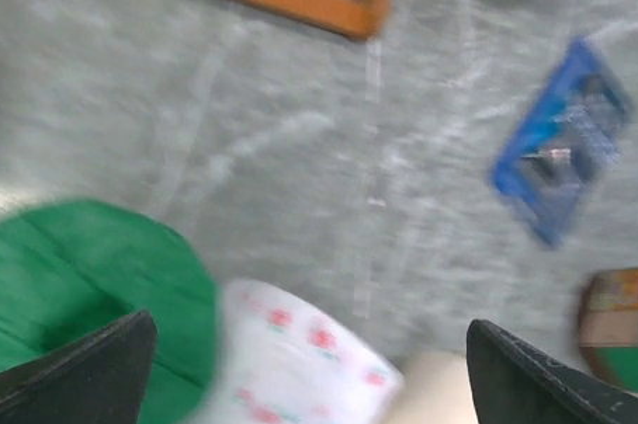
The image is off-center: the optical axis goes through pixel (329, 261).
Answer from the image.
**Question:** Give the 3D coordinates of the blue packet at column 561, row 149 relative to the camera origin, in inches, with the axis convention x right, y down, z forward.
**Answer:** (8.1, -3.9, 19.0)

